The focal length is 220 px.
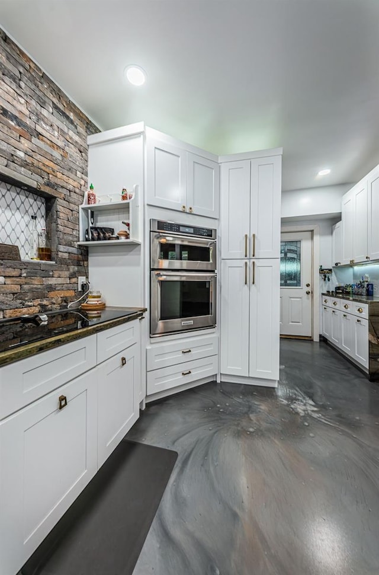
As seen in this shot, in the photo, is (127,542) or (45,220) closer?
(127,542)

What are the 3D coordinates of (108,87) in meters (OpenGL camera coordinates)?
(-0.70, 1.72, -1.93)

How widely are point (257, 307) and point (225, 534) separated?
175 centimetres

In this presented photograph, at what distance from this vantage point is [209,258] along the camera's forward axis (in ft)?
7.69

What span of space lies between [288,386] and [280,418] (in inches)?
25.8

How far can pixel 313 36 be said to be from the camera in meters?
1.54

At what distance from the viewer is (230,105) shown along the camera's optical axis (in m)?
2.15

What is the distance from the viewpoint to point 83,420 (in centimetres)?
113

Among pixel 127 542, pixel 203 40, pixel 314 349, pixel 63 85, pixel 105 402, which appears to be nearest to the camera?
pixel 127 542

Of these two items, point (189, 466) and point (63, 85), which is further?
point (63, 85)

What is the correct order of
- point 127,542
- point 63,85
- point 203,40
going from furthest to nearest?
point 63,85 > point 203,40 > point 127,542

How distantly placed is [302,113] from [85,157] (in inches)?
87.0

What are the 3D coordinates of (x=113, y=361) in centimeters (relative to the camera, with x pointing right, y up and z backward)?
(-48, -47, -141)

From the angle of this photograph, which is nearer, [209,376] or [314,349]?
[209,376]

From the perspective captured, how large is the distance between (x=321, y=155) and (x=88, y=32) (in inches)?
113

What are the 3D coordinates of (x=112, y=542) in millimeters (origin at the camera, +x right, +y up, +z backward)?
(-336, -1114, -979)

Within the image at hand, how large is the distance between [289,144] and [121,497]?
366 cm

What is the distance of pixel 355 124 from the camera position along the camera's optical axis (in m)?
2.43

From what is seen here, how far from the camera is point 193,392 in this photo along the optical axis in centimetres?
231

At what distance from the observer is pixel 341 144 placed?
109 inches

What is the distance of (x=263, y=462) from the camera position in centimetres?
141

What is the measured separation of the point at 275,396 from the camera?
87.0 inches

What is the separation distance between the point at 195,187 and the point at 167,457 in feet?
7.56
